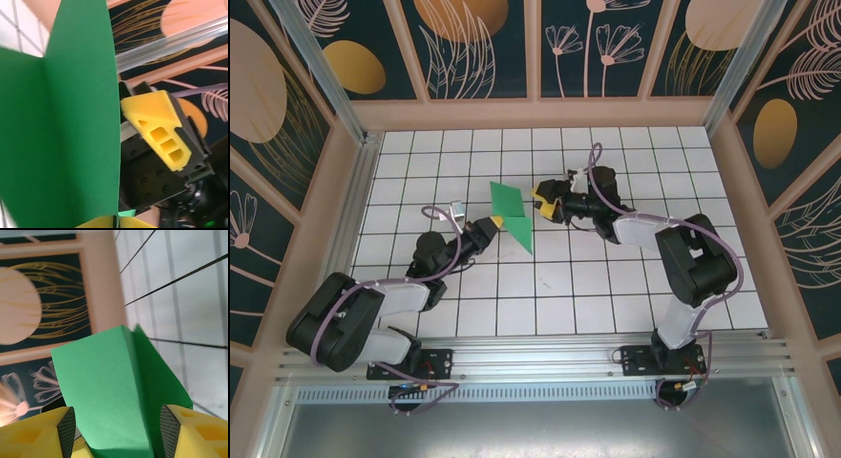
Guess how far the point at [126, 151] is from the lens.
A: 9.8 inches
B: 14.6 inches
A
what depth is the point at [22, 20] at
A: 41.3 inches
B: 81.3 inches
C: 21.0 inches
C
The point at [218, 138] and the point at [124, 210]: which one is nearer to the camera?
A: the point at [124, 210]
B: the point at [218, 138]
A
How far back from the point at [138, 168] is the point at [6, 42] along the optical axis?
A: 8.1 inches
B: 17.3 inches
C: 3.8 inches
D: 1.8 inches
A
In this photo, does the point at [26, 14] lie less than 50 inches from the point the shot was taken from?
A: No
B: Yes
B
